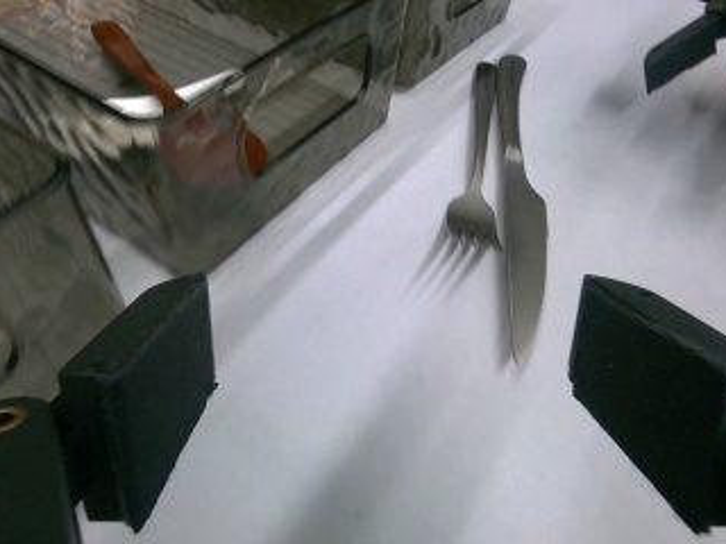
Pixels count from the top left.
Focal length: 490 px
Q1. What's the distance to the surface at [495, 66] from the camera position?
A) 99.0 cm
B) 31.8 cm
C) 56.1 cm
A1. B) 31.8 cm

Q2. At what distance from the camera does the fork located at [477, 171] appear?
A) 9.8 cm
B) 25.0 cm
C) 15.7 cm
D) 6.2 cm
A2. B) 25.0 cm

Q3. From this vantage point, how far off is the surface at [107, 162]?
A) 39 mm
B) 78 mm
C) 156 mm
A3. C) 156 mm

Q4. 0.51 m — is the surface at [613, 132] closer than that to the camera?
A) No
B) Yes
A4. B) Yes

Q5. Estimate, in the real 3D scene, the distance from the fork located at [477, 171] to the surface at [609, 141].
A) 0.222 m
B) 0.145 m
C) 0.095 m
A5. C) 0.095 m

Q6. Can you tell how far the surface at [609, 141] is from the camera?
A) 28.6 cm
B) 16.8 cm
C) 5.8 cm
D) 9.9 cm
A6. A) 28.6 cm

